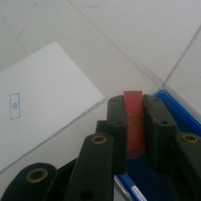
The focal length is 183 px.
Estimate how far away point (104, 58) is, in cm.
21.4
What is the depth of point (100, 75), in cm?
20.3
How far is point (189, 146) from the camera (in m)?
0.067
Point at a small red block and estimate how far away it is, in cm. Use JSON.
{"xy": [133, 121], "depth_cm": 9.7}
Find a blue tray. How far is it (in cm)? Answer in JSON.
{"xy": [195, 129], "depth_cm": 15.3}
